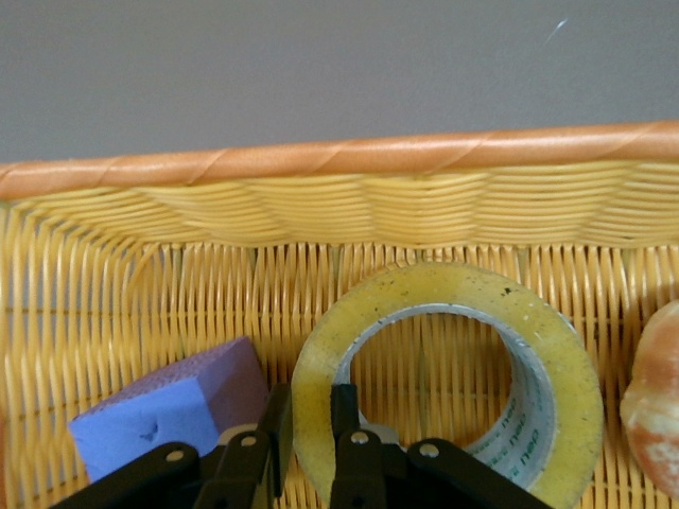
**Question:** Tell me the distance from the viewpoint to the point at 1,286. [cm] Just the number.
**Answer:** 16.8

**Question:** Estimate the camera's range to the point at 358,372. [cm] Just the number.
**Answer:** 20.1

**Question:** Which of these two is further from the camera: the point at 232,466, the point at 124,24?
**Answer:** point at 124,24

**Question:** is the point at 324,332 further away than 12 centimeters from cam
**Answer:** yes

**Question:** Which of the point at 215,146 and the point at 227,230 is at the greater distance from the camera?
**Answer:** point at 215,146

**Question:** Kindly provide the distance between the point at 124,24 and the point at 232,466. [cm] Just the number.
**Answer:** 23.9

